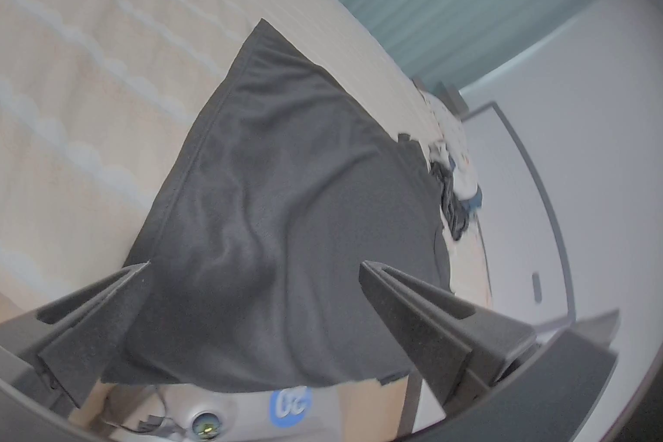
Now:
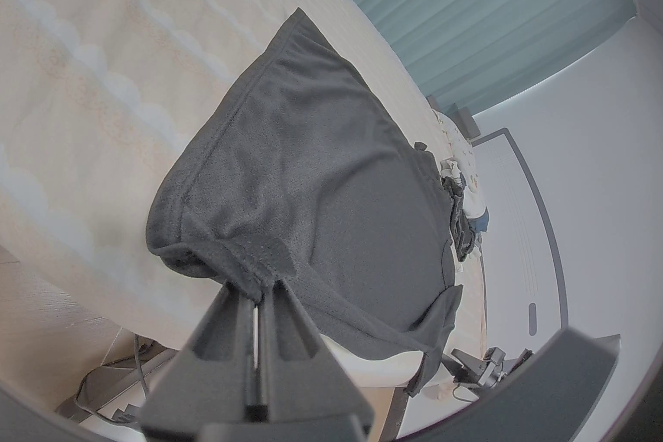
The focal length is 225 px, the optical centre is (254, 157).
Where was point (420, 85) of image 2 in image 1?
[404, 67]
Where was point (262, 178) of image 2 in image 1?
[226, 218]
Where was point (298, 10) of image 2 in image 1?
[261, 21]
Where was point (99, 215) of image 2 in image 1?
[85, 277]
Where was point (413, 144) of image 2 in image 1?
[395, 137]
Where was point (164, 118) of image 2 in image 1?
[127, 178]
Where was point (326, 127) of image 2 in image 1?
[294, 147]
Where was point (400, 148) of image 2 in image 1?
[381, 144]
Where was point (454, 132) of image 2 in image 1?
[441, 111]
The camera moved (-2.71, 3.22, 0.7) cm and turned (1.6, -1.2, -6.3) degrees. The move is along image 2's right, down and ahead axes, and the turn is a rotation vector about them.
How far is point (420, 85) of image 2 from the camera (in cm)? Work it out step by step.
Match in image 1: (404, 67)
Lens distortion: too large to triangulate
Estimated depth ~ 147.3 cm
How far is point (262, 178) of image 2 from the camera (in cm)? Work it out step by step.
Match in image 1: (226, 218)
Lens distortion: small
Corrected for the turn = (226, 218) rotated by (-1.6, 1.2, 6.3) degrees = (224, 221)
Parallax in y = 221 - 178 = 43 px
Pixels from centre = 221 - 157 = 64 px
Depth = (focal length * move down - pixels from centre * move ahead) / parallax = (225 * 3.22 - 64 * 0.7) / 43 = (724.5 - 44.8) / 43 = 679.7 / 43 = 15.8 cm
